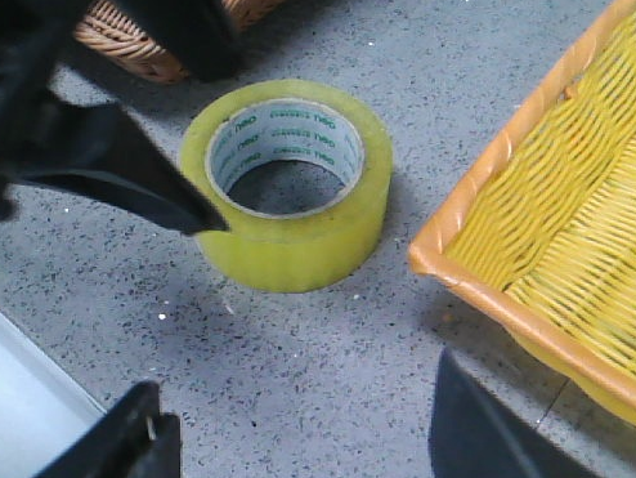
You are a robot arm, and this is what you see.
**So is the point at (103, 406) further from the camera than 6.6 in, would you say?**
yes

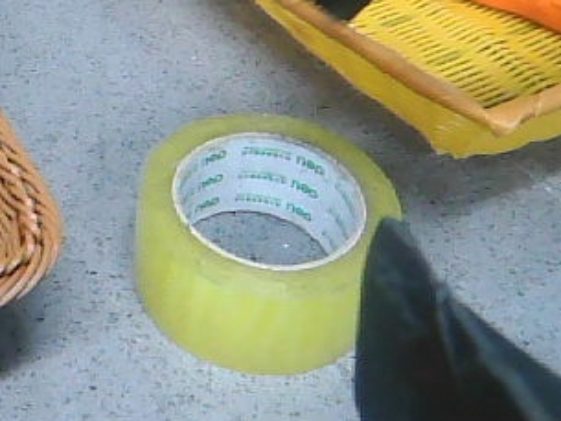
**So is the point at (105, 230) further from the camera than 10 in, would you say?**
yes

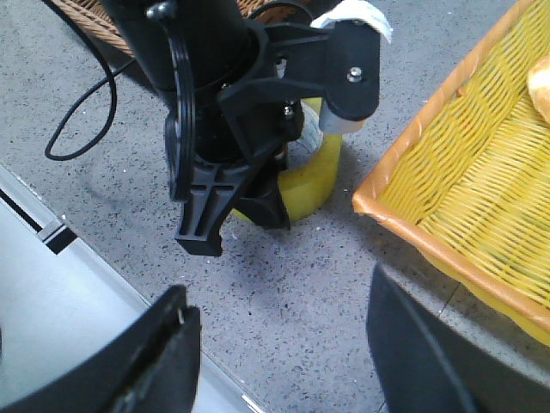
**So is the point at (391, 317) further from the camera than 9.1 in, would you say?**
no

